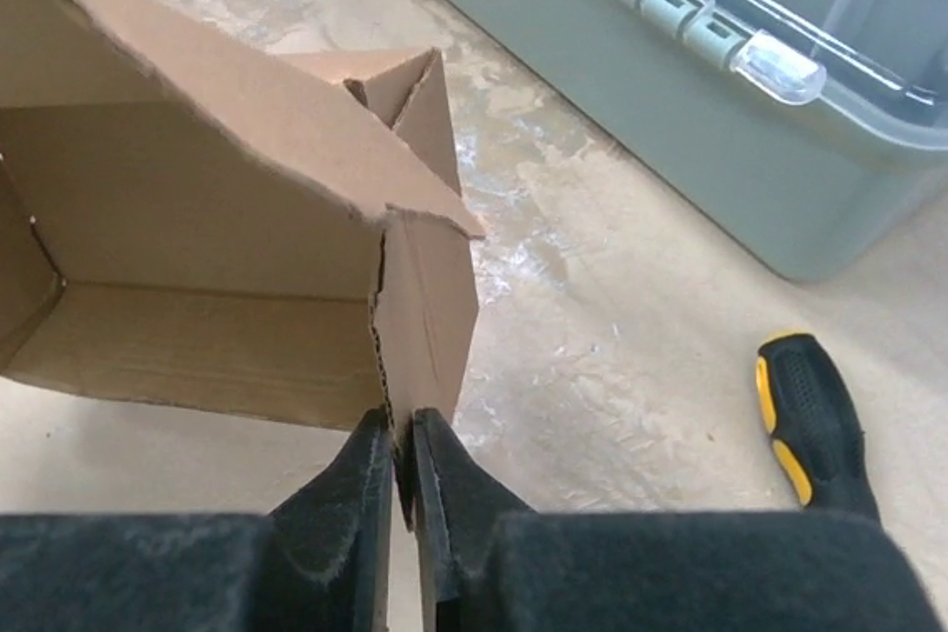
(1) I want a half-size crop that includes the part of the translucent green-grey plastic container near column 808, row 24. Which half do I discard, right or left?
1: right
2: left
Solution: 2: left
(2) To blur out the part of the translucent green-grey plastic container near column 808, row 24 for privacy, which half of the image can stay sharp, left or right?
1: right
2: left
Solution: 2: left
